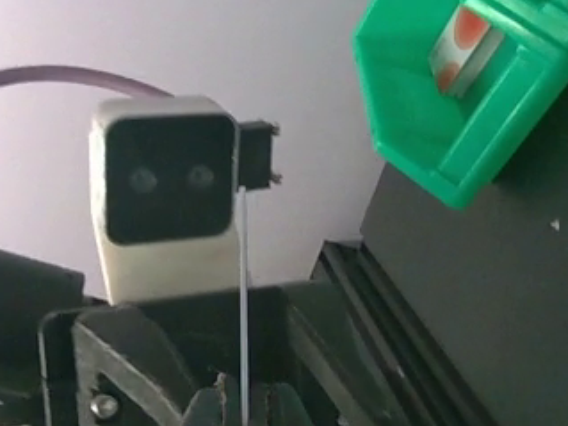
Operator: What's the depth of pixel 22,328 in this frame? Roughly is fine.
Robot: Approximately 27 centimetres
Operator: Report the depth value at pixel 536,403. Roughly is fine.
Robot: Approximately 38 centimetres
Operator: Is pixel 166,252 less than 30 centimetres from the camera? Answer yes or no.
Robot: Yes
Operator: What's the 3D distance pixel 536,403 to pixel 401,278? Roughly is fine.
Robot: Approximately 19 centimetres
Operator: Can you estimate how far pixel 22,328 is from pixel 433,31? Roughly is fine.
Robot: Approximately 40 centimetres
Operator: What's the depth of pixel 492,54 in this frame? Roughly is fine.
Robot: Approximately 49 centimetres
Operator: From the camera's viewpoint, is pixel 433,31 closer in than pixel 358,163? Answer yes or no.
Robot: Yes
